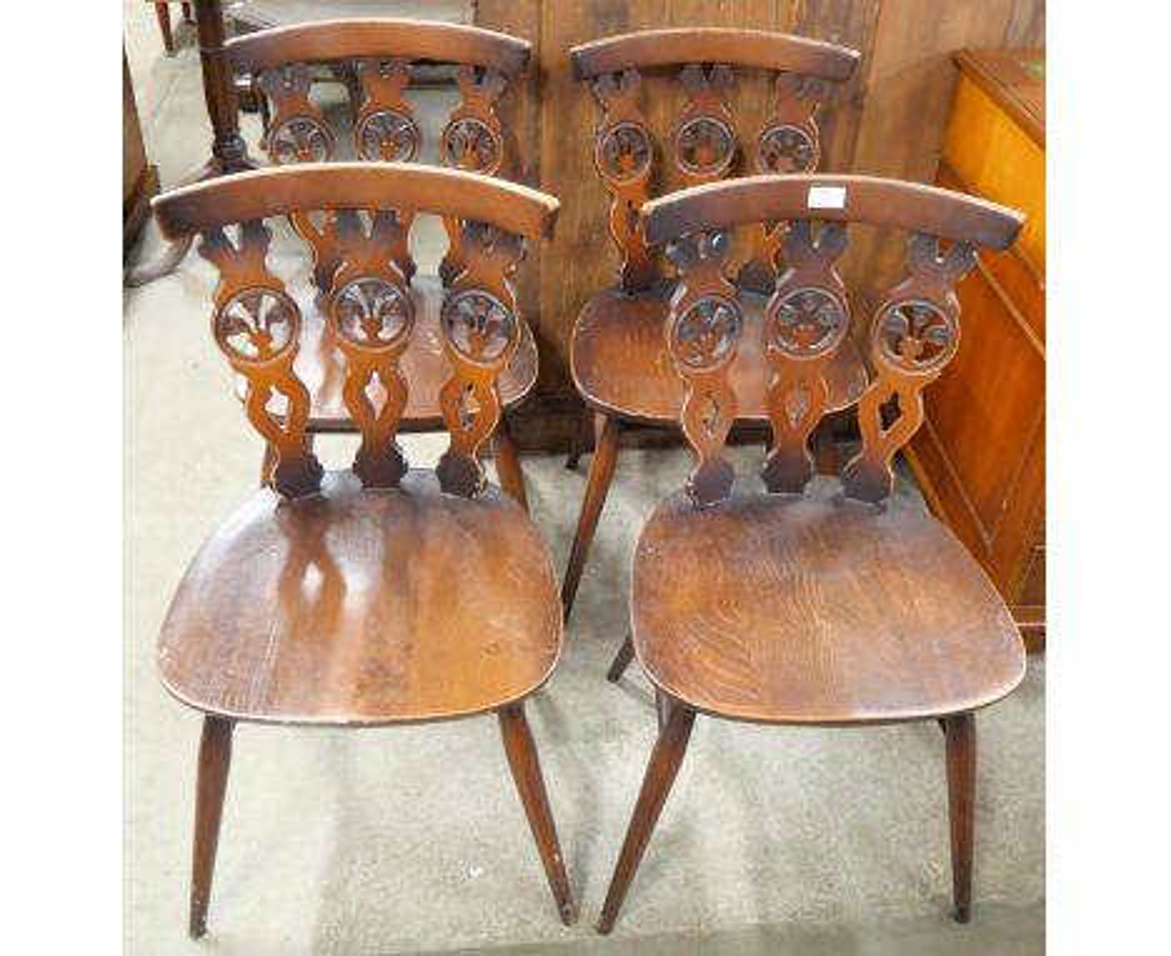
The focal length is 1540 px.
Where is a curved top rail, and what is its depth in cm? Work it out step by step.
Pixel: (354, 193)
Endpoints: (158, 198), (559, 203)
Span in the image = √((559 - 158)² + (203 - 198)²) = 401 px
Actual span ≈ 38.9 cm
Depth = focal length · actual span / span in the image = 1540 · 38.9 / 401 = 149.4 cm
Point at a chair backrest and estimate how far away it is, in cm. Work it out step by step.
Pixel: (366, 304)
Endpoints: (156, 208), (506, 364)
Span in the image = √((506 - 156)² + (364 - 208)²) = 383 px
Actual span ≈ 38.2 cm
Depth = focal length · actual span / span in the image = 1540 · 38.2 / 383 = 153.6 cm
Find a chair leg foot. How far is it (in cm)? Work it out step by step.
Pixel: (649, 807)
Endpoints: (601, 932), (684, 706)
Span in the image = √((684 - 601)² + (932 - 706)²) = 241 px
Actual span ≈ 24.5 cm
Depth = focal length · actual span / span in the image = 1540 · 24.5 / 241 = 156.6 cm
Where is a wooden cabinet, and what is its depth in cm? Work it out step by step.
Pixel: (999, 341)
Endpoints: (999, 51), (1029, 646)
Span in the image = √((1029 - 999)² + (646 - 51)²) = 596 px
Actual span ≈ 75.2 cm
Depth = focal length · actual span / span in the image = 1540 · 75.2 / 596 = 194.3 cm
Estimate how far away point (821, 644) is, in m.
1.519
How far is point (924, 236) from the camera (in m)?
1.540
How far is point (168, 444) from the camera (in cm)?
237.9
